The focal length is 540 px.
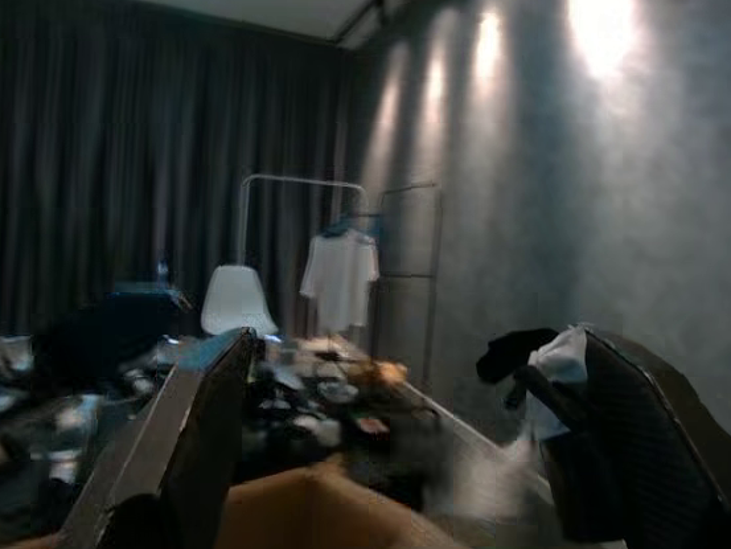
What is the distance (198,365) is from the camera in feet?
0.284

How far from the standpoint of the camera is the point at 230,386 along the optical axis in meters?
0.093

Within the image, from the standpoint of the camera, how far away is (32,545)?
31.8cm

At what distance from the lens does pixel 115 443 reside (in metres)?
0.074

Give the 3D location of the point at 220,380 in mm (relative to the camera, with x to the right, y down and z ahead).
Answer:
(-24, 17, 88)

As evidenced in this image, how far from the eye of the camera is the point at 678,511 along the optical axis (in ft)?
0.235

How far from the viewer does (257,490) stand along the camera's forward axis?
0.433 meters

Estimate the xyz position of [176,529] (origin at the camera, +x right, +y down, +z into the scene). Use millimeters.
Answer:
(-24, 33, 69)

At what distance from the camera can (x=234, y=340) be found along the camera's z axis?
97 mm

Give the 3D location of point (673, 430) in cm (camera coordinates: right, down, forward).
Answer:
(4.4, 2.2, 7.5)

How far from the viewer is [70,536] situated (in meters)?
0.064

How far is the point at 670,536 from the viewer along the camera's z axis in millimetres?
73
